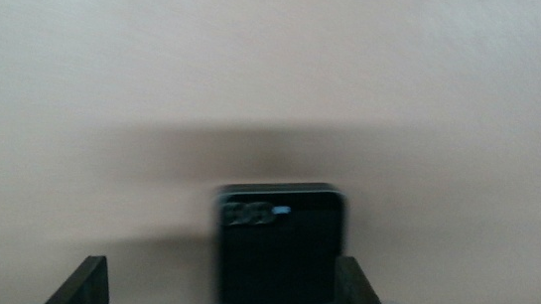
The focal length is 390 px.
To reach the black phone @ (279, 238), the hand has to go right.
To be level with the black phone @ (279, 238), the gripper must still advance 35 millimeters.
